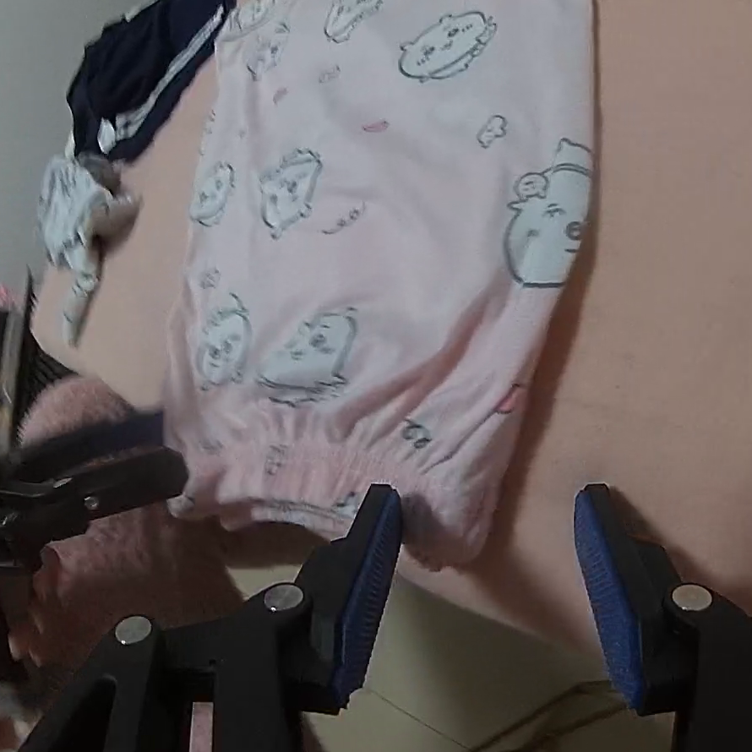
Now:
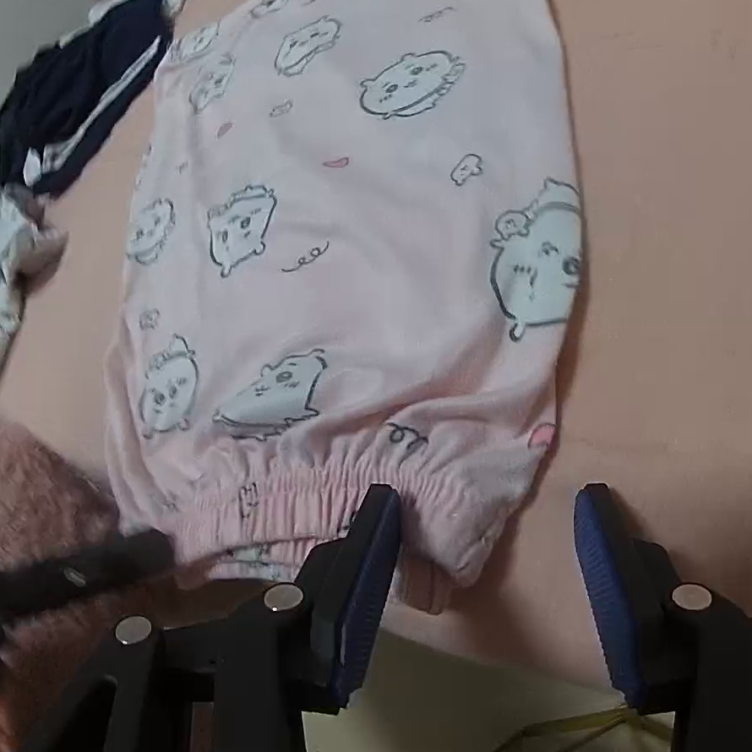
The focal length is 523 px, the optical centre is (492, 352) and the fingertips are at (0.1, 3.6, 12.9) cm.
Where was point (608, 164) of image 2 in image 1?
[628, 122]
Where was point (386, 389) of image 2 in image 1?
[403, 361]
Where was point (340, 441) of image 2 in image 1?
[358, 423]
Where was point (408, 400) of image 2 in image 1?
[420, 371]
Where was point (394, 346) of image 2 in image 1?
[414, 309]
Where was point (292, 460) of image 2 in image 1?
[316, 432]
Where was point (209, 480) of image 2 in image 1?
[250, 434]
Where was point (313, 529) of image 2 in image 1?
[321, 499]
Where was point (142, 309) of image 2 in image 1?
[203, 269]
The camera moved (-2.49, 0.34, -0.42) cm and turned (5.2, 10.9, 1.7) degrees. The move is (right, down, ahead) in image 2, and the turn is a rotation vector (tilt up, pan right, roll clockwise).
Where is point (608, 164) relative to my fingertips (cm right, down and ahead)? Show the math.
Match in image 1: (628, 122)
Lens distortion: large, but it has little effect on this depth
With the camera's turn undone = (628, 122) rotated by (-5.2, -10.9, -1.7) degrees = (517, 180)
Disparity in x = 517 - 608 = -91 px
Pixels from centre = 517 - 492 = 25 px
Depth = (focal length × move right - pixels from centre × move ahead) / disparity = (523 × (-2.49) - 25 × (-0.42)) / (-91) = (-1302.27 - (-10.5)) / (-91) = -1291.77 / (-91) = 14.2 cm
Right of the camera ≈ 3.4 cm
Down from the camera ≈ -5.4 cm
Offset = (right, down, depth) - fingertips = (3.4, -5.4, 14.2) - (0.1, 3.6, 12.9) = (3.3, -9.0, 1.3) cm
Between the fingers? no
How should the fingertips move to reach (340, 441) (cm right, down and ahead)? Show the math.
Match in image 1: (358, 423)
Lens distortion: small
With the camera's turn undone = (358, 423) rotated by (-5.2, -10.9, -1.7) degrees = (245, 485)
Disparity in x = 245 - 340 = -95 px
Pixels from centre = 245 - 492 = -247 px
Depth = (focal length × move right - pixels from centre × move ahead) / disparity = (523 × (-2.49) - (-247) × (-0.42)) / (-95) = (-1302.27 - 103.74) / (-95) = -1406.01 / (-95) = 14.8 cm
Right of the camera ≈ -4.4 cm
Down from the camera ≈ 2.6 cm
Offset = (right, down, depth) - fingertips = (-4.4, 2.6, 14.8) - (0.1, 3.6, 12.9) = (-4.5, -1.0, 1.9) cm
Between the fingers? no
